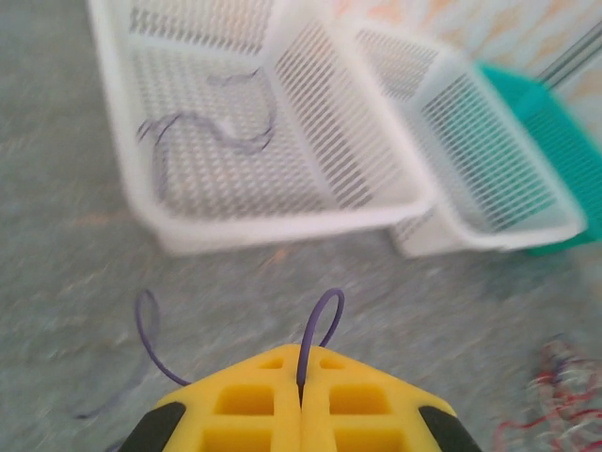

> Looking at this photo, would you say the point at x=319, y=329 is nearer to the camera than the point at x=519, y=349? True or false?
true
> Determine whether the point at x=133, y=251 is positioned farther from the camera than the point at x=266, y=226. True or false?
true
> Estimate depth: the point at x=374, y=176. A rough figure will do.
The point at x=374, y=176 has a depth from the camera of 38 cm.
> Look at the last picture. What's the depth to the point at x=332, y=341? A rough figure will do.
The camera sees the point at x=332, y=341 at a depth of 34 cm.
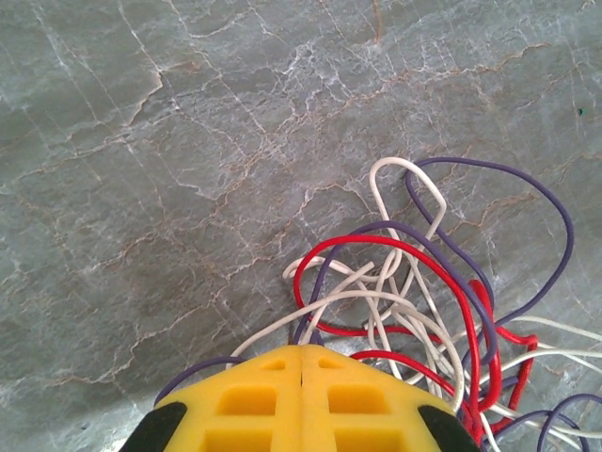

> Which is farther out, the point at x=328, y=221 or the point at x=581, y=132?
When the point at x=328, y=221 and the point at x=581, y=132 are compared by camera distance, the farther is the point at x=581, y=132.
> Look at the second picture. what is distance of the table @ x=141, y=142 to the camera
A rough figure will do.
Along the camera's viewing axis, the table @ x=141, y=142 is 11 cm out.
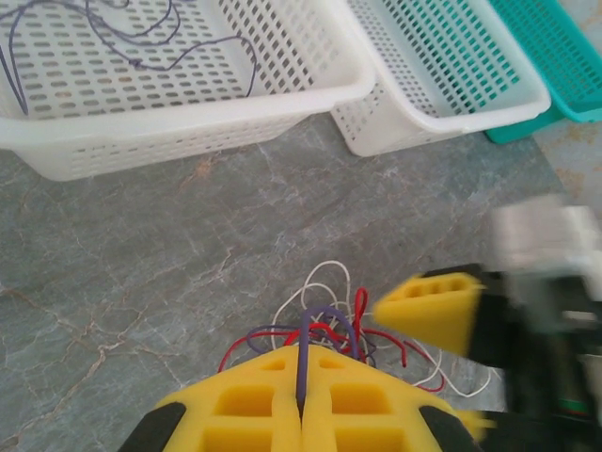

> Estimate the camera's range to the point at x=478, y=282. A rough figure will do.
The picture puts the point at x=478, y=282 at a depth of 20 cm.
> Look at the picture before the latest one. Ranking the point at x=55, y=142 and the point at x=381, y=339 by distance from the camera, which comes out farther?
Seen from the camera, of the point at x=55, y=142 and the point at x=381, y=339 the further one is the point at x=381, y=339.
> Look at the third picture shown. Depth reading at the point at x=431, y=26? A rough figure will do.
The distance between the camera and the point at x=431, y=26 comes out to 49 cm.
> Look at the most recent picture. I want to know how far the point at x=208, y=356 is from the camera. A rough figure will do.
From where the picture was taken, the point at x=208, y=356 is about 25 cm away.
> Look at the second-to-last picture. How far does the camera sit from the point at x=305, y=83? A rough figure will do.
The camera is separated from the point at x=305, y=83 by 12 cm.
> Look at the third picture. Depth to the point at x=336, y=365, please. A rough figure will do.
The estimated depth of the point at x=336, y=365 from the camera is 8 cm.
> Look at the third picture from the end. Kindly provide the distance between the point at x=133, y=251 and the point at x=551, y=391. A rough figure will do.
The 3D distance between the point at x=133, y=251 and the point at x=551, y=391 comes to 49 cm.
